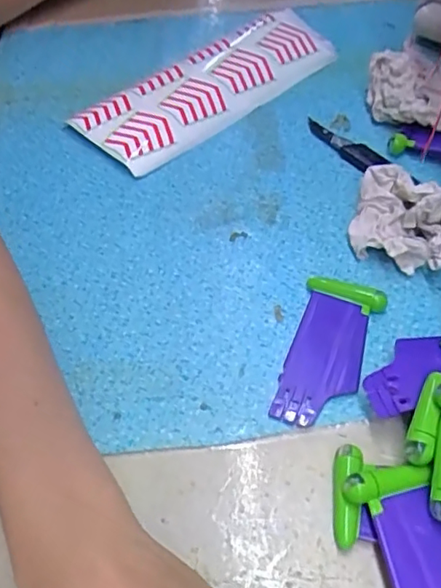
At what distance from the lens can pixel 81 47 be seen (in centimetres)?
51.6

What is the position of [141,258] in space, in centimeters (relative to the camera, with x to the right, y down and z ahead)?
(-4.9, -2.2, 35.5)

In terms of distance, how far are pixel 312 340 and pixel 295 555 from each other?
10.7 centimetres

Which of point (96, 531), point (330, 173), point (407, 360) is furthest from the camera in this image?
point (330, 173)

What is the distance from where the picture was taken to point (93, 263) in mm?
353

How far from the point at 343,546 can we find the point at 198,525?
0.208 ft

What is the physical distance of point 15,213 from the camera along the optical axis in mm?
383

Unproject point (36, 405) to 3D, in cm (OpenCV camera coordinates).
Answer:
(-8.0, 4.8, 24.8)

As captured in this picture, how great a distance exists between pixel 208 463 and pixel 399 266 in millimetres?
159

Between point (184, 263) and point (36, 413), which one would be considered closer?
point (36, 413)

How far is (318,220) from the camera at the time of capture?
0.367 metres

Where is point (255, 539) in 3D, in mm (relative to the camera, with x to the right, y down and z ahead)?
(15, 108, 255)

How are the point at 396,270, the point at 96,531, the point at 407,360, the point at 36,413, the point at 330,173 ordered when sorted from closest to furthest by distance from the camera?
the point at 96,531 → the point at 36,413 → the point at 407,360 → the point at 396,270 → the point at 330,173

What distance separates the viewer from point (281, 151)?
1.339 ft

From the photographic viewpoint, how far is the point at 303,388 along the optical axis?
29.2 centimetres

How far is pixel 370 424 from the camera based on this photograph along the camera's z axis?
284 millimetres

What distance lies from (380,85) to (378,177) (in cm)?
10.4

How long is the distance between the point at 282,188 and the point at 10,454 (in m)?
0.242

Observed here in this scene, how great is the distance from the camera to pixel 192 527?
25.8cm

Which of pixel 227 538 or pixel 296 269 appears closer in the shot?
pixel 227 538

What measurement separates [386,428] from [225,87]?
11.10 inches

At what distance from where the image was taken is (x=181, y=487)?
26.9 centimetres

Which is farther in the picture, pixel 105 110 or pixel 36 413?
pixel 105 110
